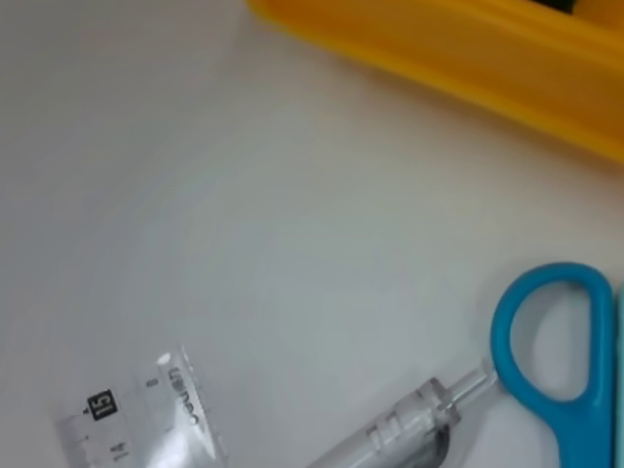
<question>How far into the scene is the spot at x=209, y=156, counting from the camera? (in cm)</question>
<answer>About 22.3 centimeters</answer>
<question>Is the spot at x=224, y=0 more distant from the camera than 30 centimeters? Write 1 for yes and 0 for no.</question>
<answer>0</answer>
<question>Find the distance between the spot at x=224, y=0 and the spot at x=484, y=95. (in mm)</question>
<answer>About 80 millimeters</answer>
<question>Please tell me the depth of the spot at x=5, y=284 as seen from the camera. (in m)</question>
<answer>About 0.219 meters</answer>
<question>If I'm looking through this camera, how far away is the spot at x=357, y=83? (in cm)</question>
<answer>About 22.5 centimeters</answer>
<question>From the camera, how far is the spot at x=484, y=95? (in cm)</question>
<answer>About 18.9 centimeters</answer>
